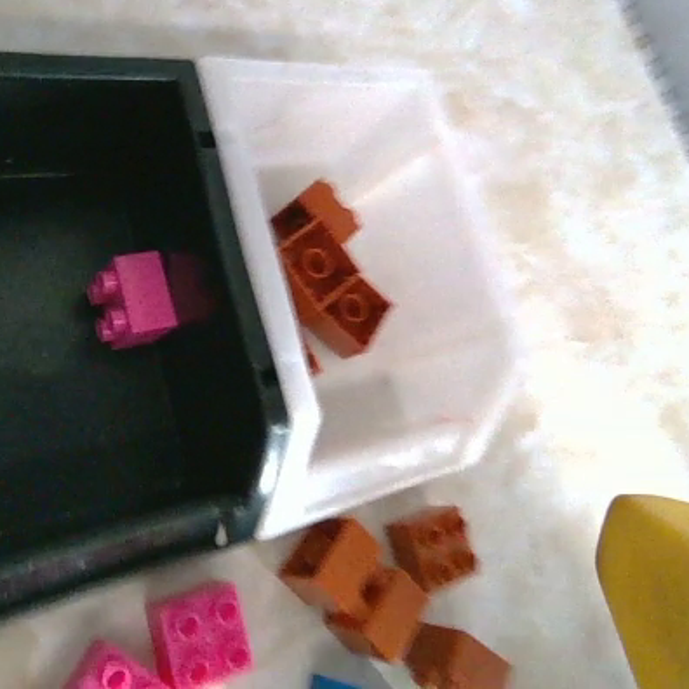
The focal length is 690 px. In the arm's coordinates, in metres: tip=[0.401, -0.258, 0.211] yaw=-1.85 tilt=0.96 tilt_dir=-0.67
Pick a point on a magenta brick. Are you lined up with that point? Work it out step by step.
Magenta brick: pixel (138, 300)
Where the gripper would land if lowered vertically: (34, 547)
Error right in the picture ≈ 0.029 m
Error up in the picture ≈ 0.092 m
Picture right, in the arm's axes = (cos(yaw), sin(yaw)) = (cos(-1.85), sin(-1.85)) = (-0.276, -0.961)
Picture up, in the arm's axes = (-sin(yaw), cos(yaw)) = (0.961, -0.276)
Move = error right * picture right + error up * picture up = 0.029 * (-0.276, -0.961) + 0.092 * (0.961, -0.276) = (0.080, -0.053) m
Target = tip + move = (0.401, -0.258) + (0.080, -0.053) = (0.481, -0.311) m
Length of the move = sqrt(0.080^2 + (-0.053)^2) = 0.096 m
Lined up (within 0.02 m)? 0.096 >= 0.02, so no
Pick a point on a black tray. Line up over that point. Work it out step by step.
Black tray: pixel (21, 428)
Where the gripper would land if lowered vertically: (34, 547)
Error right in the picture ≈ -0.003 m
Error up in the picture ≈ 0.043 m
Picture right, in the arm's axes = (cos(yaw), sin(yaw)) = (cos(-1.85), sin(-1.85)) = (-0.276, -0.961)
Picture up, in the arm's axes = (-sin(yaw), cos(yaw)) = (0.961, -0.276)
Move = error right * picture right + error up * picture up = -0.003 * (-0.276, -0.961) + 0.043 * (0.961, -0.276) = (0.042, -0.009) m
Target = tip + move = (0.401, -0.258) + (0.042, -0.009) = (0.443, -0.267) m
Length of the move = sqrt(0.042^2 + (-0.009)^2) = 0.043 m
Already lined up (within 0.02 m)? 0.043 >= 0.02, so no
